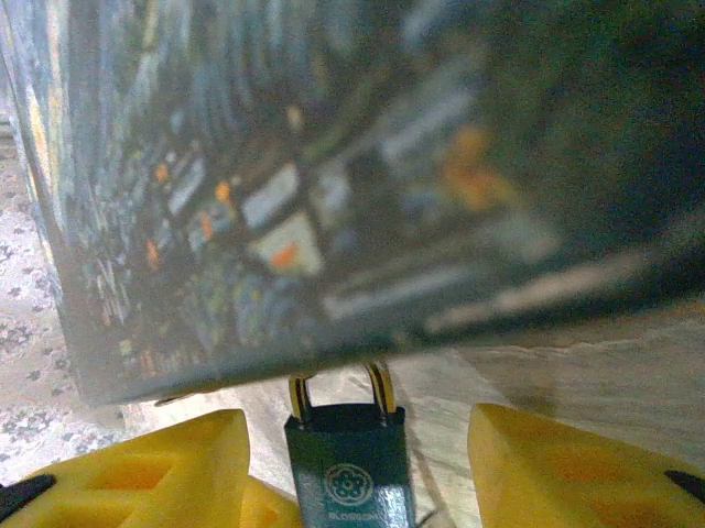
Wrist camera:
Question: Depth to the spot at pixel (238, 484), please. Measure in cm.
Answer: 8.7 centimetres

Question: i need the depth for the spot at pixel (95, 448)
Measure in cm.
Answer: 55.5 centimetres

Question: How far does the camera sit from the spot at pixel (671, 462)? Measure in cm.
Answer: 6.5 centimetres

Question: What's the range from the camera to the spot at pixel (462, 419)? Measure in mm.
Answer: 113 millimetres

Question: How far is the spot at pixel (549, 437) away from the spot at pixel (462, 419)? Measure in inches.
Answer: 1.6 inches

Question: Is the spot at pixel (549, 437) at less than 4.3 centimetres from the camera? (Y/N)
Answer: N

